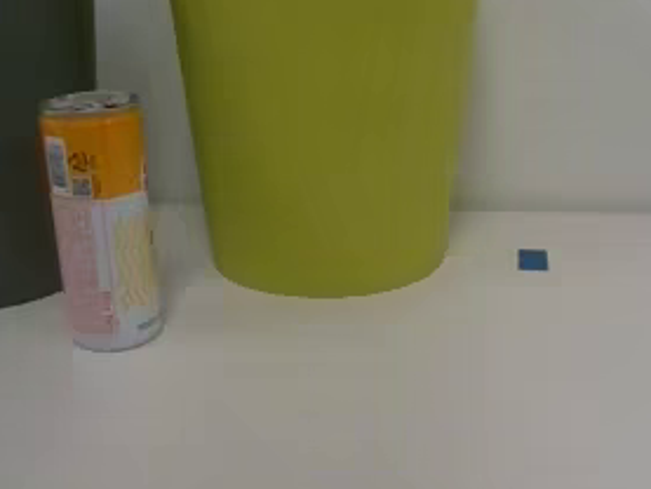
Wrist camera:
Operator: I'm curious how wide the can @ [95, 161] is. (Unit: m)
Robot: 0.049 metres
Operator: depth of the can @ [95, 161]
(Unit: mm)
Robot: 464 millimetres
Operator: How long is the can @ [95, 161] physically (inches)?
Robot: 5.4 inches
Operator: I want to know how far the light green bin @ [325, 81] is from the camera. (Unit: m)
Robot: 0.498 metres
